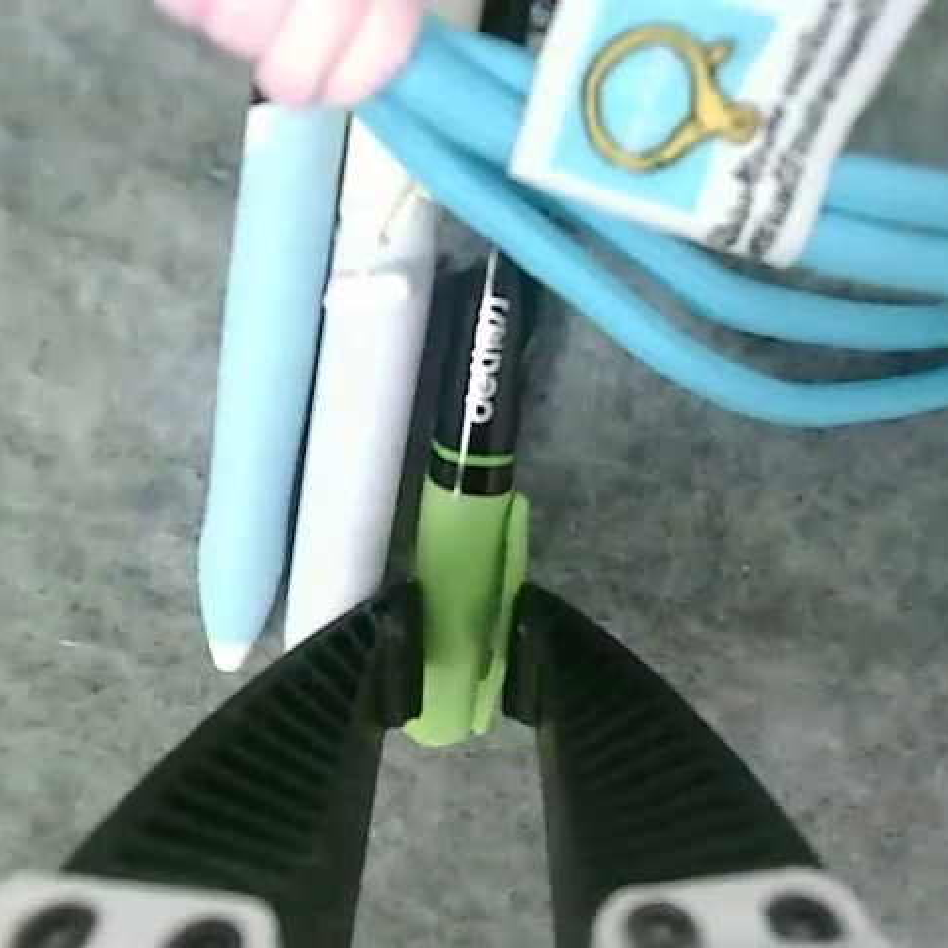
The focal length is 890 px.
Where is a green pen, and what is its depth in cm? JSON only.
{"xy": [467, 496], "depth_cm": 11.5}
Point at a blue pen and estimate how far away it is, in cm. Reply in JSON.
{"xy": [275, 318], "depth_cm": 10.7}
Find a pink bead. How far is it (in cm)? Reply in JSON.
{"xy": [315, 36], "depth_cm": 8.5}
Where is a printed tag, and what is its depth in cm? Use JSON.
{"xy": [710, 89], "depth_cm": 8.6}
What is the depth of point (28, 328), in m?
0.11
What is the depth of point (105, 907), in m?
0.07
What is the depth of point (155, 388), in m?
0.12
